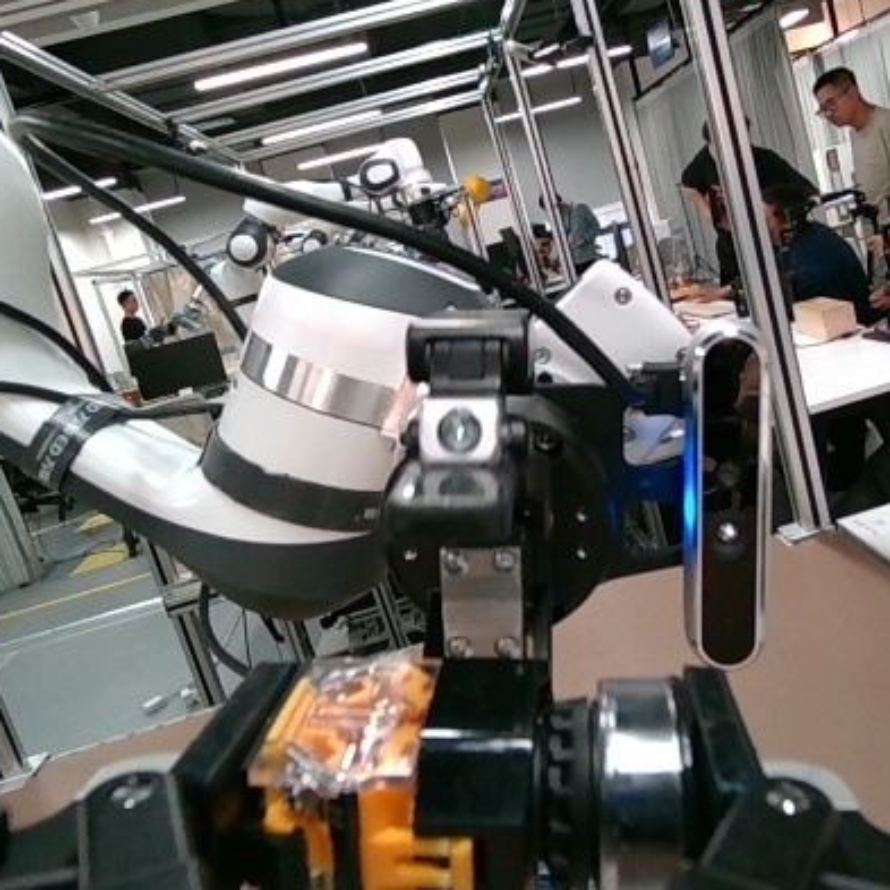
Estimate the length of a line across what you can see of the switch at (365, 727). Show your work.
Real span: about 2.4 cm
Endpoints: (265, 739), (423, 721)
Span in the image = sqrt((423 - 265)^2 + (739 - 721)^2) = 159 px
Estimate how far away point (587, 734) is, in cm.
12.8
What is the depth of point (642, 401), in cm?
23.4
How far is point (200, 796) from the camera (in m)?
0.12
